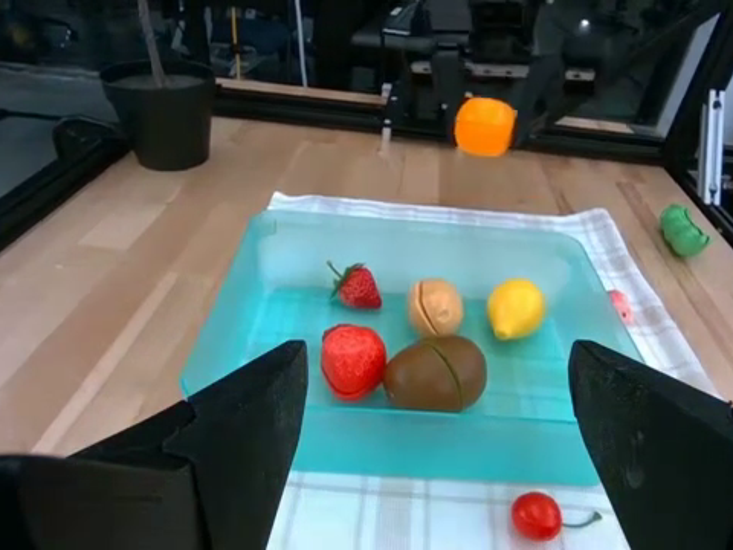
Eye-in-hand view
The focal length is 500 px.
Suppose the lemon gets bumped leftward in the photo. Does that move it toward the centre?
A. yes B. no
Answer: A.
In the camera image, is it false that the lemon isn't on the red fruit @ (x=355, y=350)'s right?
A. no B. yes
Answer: B.
